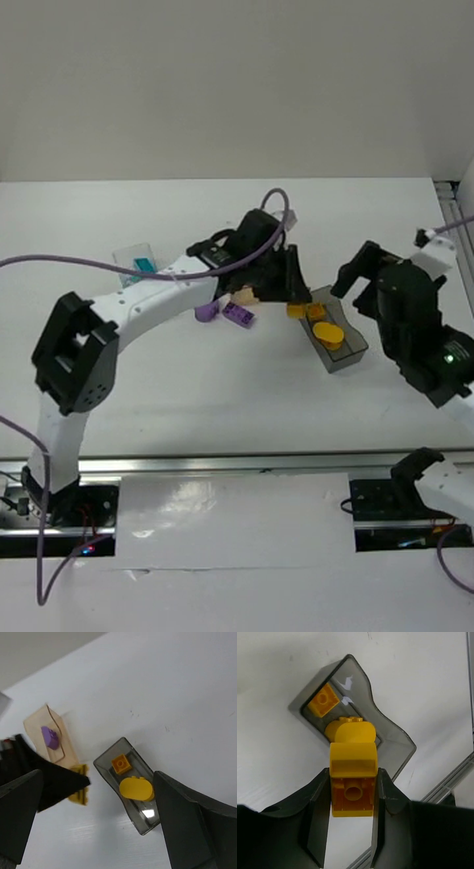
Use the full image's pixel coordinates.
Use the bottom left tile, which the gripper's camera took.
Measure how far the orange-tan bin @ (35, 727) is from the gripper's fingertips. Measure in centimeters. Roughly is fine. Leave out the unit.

43

